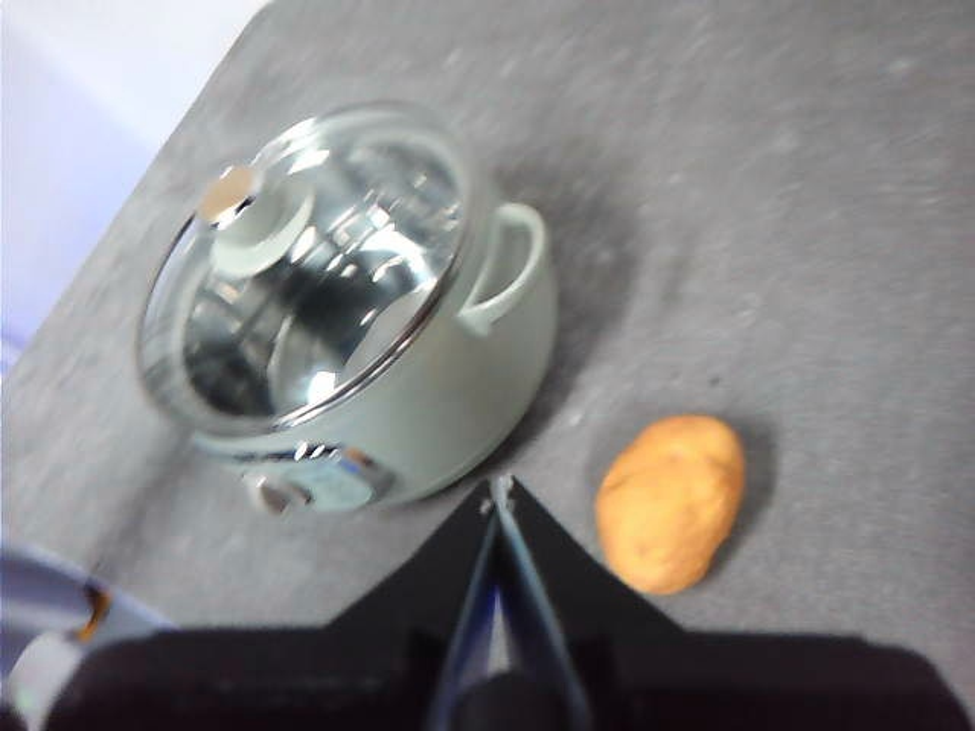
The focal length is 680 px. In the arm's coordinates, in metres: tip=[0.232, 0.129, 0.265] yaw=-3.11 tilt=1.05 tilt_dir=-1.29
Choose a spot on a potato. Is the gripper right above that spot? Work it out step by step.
Potato: pixel (671, 500)
Spot straight below the gripper: (708, 715)
Gap right in the picture ~ 0.006 m (as if seen from straight overhead; perspective puts the point's pixel left of the landing spot)
Gap up in the picture ~ 0.082 m
Picture right, in the arm's axes = (cos(yaw), sin(yaw)) = (cos(-3.11), sin(-3.11)) = (-1.000, -0.032)
Picture up, in the arm's axes = (-sin(yaw), cos(yaw)) = (0.032, -1.000)
Move = gap right * picture right + gap up * picture up = 0.006 * (-1.000, -0.032) + 0.082 * (0.032, -1.000) = (-0.003, -0.082) m
Target = tip + move = (0.232, 0.129) + (-0.003, -0.082) = (0.229, 0.047) m
Length of the move = sqrt((-0.003)**2 + (-0.082)**2) = 0.082 m
Lined up (within 0.02 m)? 0.082 >= 0.02, so no
